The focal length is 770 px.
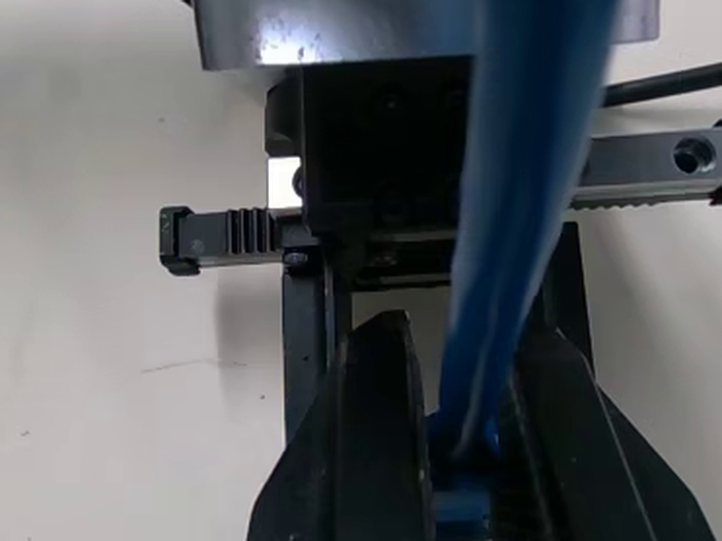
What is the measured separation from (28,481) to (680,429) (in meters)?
0.148

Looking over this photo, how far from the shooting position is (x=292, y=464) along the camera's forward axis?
70 mm

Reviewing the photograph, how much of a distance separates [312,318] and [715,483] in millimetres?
98

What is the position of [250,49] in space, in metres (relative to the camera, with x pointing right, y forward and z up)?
(-0.012, 0.082, 0.024)

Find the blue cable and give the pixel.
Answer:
(541, 92)

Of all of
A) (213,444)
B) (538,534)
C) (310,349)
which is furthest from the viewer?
(213,444)

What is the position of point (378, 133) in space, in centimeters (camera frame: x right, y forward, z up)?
(0.3, 11.3, 2.0)

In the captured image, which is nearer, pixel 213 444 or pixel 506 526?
pixel 506 526

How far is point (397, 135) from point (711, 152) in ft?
0.165

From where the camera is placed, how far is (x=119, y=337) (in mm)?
191

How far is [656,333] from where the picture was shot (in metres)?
0.184

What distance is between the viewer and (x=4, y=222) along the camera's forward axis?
0.214 meters

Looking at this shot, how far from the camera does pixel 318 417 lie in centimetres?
7.3

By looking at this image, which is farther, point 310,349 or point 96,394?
point 96,394

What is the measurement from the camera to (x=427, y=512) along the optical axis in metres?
0.064

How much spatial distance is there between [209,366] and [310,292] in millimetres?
64

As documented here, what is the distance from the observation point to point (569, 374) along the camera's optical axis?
3.01 inches

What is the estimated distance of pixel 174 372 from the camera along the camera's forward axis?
185 mm
